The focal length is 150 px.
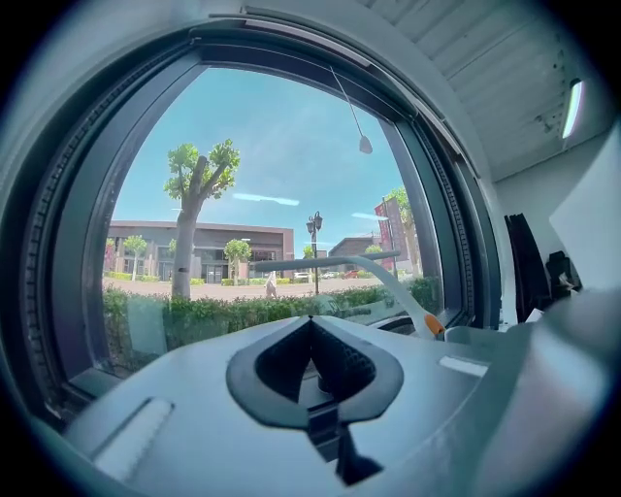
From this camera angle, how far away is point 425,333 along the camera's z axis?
0.082m

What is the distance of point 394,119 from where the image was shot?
44.2 centimetres

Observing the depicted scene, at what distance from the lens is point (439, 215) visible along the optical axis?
0.356 meters

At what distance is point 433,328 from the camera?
8.0 cm

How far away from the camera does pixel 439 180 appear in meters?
0.348

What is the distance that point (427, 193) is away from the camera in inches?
15.23

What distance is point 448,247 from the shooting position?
13.00 inches

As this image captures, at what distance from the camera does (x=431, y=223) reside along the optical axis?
37.7cm
